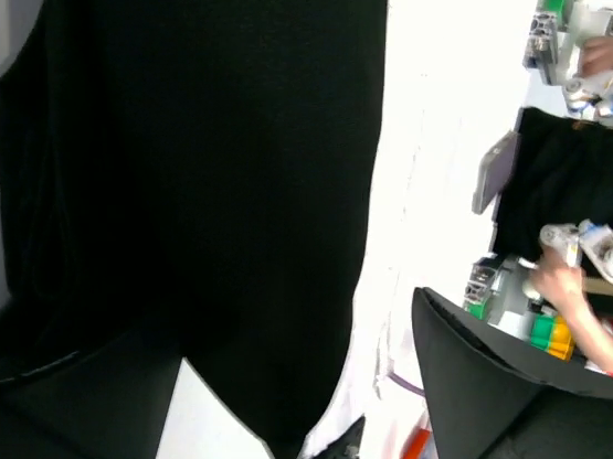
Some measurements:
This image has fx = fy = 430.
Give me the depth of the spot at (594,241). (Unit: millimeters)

Maybe 794 mm.

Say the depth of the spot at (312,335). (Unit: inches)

The spot at (312,335) sits about 4.7 in away.

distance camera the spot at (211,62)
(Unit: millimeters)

The spot at (211,62) sits about 86 mm away.

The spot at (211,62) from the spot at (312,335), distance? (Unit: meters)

I get 0.074 m.

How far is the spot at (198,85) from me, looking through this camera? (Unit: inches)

Approximately 3.5 in.

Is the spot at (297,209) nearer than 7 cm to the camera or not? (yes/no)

no

